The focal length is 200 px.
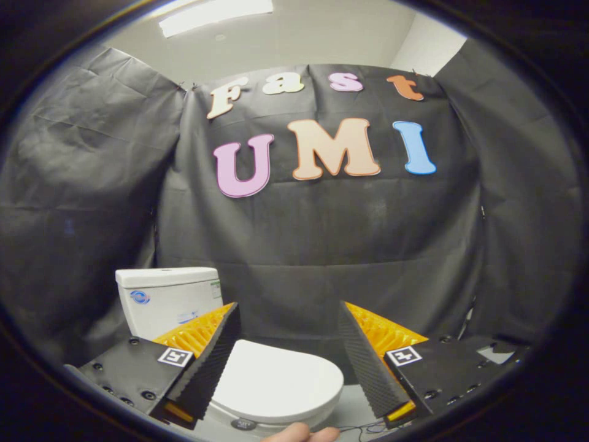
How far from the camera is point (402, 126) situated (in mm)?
729

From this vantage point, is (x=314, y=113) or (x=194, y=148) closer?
(x=314, y=113)

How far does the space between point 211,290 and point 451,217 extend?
3.236 ft

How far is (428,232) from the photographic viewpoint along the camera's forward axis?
68.5 centimetres

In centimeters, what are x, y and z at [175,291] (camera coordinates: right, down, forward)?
(-33.6, 22.4, 45.9)

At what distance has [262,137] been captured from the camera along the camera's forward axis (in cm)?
81.5

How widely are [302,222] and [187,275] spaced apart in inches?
18.16

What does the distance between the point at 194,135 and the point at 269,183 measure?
1.980 ft

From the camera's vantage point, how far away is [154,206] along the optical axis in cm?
85.4

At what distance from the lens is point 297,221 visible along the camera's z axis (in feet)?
2.521

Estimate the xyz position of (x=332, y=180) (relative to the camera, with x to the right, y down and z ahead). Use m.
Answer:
(0.148, -0.179, 0.756)

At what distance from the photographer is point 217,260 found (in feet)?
2.611

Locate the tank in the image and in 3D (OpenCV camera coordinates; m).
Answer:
(167,298), at (-0.349, 0.237, 0.430)

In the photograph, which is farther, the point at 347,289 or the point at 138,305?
the point at 347,289

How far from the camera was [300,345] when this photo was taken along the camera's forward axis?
0.669 meters

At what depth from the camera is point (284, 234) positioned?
0.773m

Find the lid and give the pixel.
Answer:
[277,380]

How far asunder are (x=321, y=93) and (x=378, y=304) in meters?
1.128

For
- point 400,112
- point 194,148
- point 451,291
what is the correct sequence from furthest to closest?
1. point 194,148
2. point 400,112
3. point 451,291
